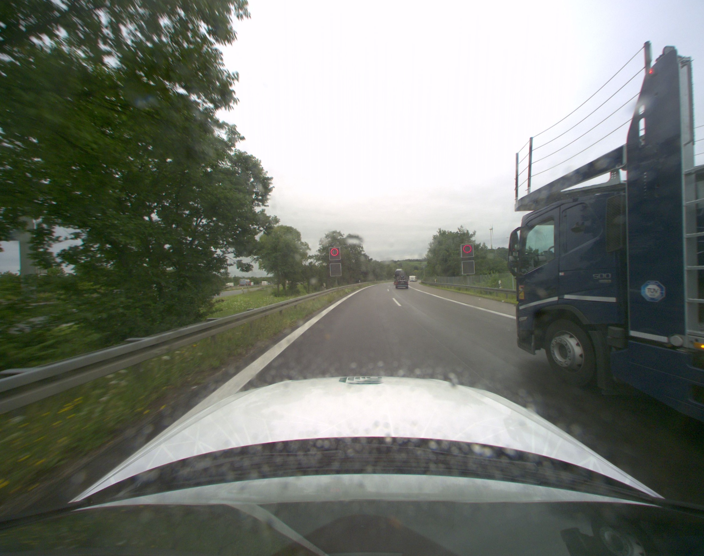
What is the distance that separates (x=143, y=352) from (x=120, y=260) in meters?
8.27

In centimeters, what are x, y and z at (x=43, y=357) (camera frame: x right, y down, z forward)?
(-362, 93, 317)

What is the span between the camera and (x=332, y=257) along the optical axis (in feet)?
111

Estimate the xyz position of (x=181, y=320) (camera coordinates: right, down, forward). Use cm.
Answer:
(-553, 135, 869)

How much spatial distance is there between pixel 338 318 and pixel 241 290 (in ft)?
106

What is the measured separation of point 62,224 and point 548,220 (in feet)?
36.2

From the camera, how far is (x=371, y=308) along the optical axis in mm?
13540

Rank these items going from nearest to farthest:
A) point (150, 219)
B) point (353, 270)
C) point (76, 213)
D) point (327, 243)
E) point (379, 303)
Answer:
point (76, 213) < point (150, 219) < point (379, 303) < point (327, 243) < point (353, 270)

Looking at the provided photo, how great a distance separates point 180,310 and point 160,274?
7.64 feet

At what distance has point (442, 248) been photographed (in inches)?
2013

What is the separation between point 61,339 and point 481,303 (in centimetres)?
1724

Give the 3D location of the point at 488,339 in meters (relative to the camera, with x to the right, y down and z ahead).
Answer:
(3.36, 1.51, 6.44)

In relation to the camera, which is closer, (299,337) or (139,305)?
(299,337)

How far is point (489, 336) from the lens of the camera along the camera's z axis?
682cm

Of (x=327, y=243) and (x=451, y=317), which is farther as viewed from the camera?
(x=327, y=243)

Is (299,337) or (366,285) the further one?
(366,285)

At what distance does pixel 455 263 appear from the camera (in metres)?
45.1

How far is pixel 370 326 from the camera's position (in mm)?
8259

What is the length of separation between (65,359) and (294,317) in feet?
21.3

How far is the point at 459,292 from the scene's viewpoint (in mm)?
27524

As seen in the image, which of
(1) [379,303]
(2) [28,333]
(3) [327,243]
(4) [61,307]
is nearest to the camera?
(2) [28,333]

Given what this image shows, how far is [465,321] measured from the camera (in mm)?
9286

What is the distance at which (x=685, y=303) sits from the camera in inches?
90.7
